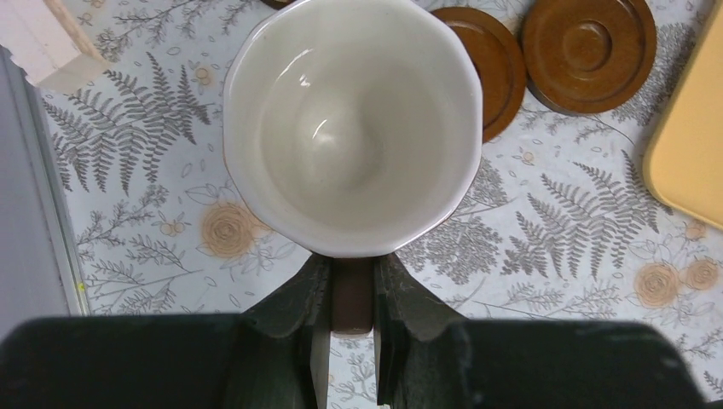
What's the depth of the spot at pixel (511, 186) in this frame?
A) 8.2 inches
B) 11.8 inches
B
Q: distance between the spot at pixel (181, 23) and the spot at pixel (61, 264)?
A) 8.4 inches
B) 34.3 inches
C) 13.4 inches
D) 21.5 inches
A
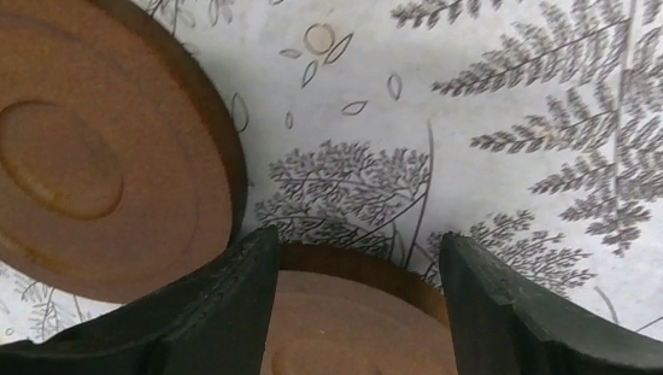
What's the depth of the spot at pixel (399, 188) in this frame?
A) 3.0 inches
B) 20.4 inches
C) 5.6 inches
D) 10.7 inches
C
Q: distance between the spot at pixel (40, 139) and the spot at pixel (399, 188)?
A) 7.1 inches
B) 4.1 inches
B
